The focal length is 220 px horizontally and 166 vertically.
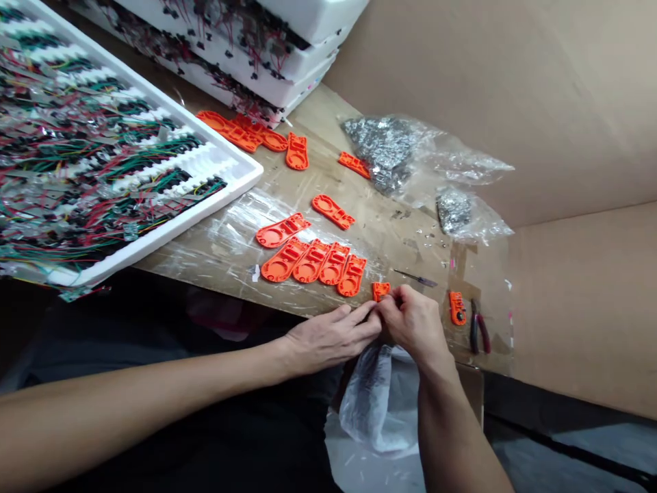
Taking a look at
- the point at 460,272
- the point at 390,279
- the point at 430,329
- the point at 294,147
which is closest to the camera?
the point at 430,329

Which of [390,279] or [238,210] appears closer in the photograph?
[238,210]

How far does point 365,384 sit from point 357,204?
584 mm

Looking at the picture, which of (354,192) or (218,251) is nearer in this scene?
(218,251)

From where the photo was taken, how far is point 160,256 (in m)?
0.239

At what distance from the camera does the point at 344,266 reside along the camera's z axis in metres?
0.353

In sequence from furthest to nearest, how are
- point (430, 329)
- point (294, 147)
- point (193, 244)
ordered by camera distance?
point (294, 147)
point (430, 329)
point (193, 244)

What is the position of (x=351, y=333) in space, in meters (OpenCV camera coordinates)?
(0.031, 0.159, 0.299)

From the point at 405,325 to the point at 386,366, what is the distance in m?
0.363

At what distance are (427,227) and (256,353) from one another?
1.550ft

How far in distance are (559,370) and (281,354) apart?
2.174ft

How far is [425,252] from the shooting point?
1.618ft

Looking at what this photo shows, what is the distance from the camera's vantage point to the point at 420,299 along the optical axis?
0.309m

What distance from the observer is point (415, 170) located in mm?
497

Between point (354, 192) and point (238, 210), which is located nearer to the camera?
point (238, 210)

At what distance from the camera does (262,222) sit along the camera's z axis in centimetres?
30.9

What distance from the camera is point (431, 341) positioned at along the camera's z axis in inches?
11.16

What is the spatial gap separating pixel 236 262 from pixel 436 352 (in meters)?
0.302

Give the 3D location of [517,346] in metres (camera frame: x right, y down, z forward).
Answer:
(0.494, 0.346, 0.568)

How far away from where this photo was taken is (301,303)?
306 mm

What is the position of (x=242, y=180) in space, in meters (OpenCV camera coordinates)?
(-0.107, -0.107, 0.266)

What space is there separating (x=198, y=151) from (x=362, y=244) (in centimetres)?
29.9

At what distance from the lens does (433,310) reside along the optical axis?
1.007 ft
